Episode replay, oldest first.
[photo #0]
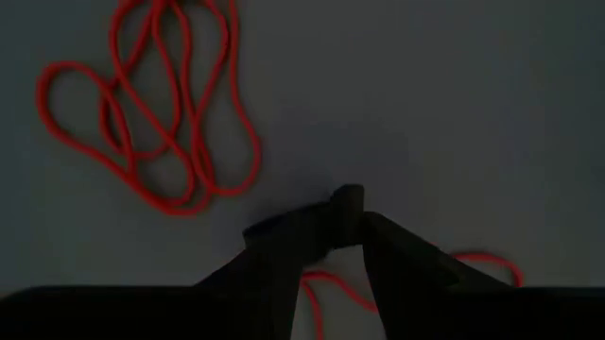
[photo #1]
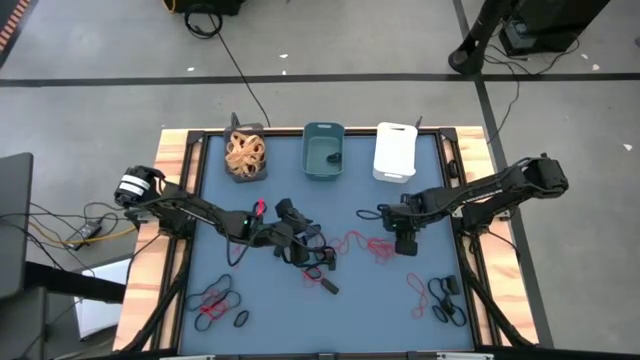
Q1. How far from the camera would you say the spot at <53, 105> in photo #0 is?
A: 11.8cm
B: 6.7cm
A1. A

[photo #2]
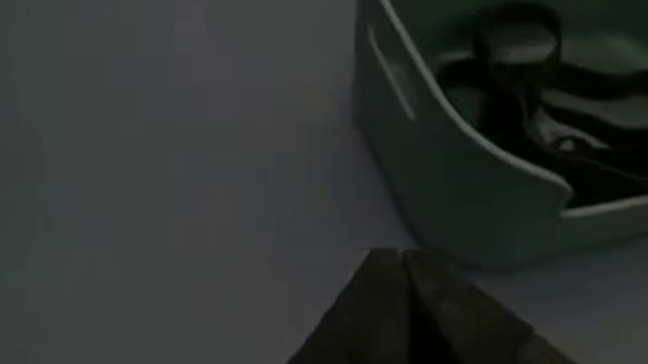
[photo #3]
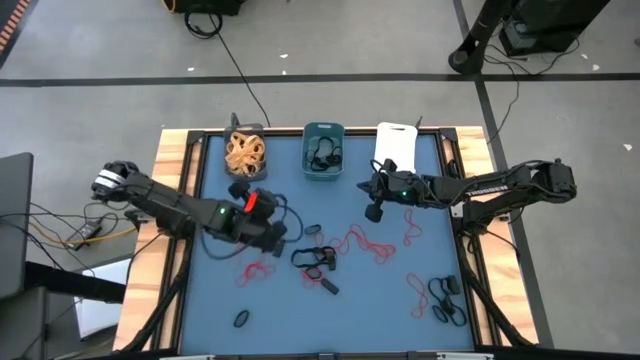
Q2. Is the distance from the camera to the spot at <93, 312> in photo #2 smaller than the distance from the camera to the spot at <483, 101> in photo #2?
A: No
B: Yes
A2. B

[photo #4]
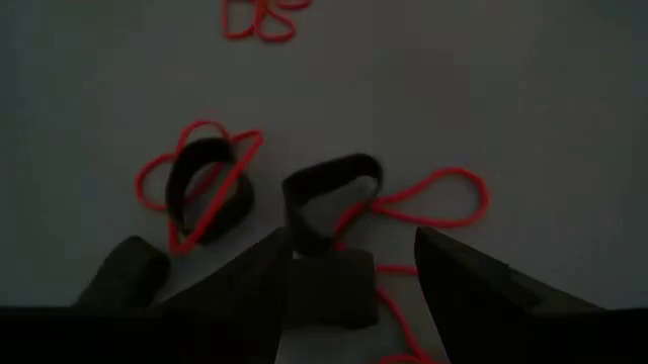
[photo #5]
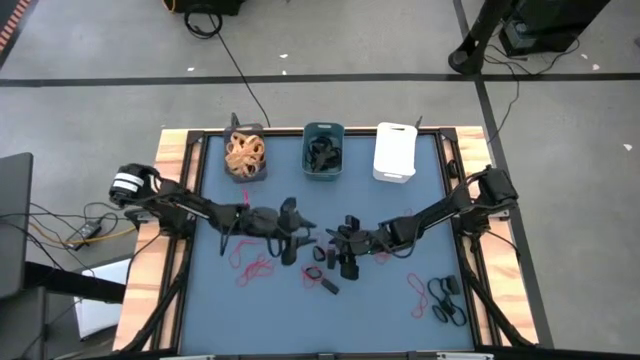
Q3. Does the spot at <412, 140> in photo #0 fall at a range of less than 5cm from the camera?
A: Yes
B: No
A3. B

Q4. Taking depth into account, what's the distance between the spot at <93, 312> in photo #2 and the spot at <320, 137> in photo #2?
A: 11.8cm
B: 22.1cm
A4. A

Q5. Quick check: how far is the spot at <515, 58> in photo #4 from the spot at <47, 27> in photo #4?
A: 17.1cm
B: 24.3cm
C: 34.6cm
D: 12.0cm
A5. C

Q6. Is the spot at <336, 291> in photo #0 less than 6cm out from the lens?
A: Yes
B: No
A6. B

